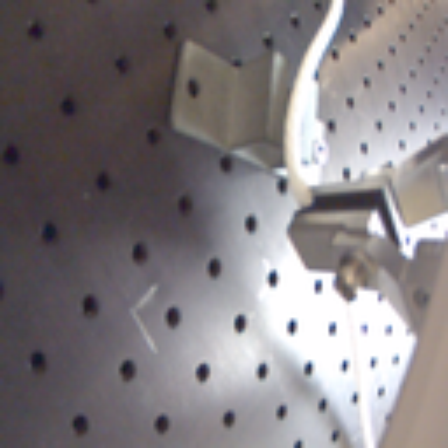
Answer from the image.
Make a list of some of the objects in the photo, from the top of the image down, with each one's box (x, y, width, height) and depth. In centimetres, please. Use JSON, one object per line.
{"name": "white cable", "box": [284, 0, 59, 206], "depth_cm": 14.1}
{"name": "metal angle bracket", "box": [172, 42, 118, 126], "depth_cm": 15.2}

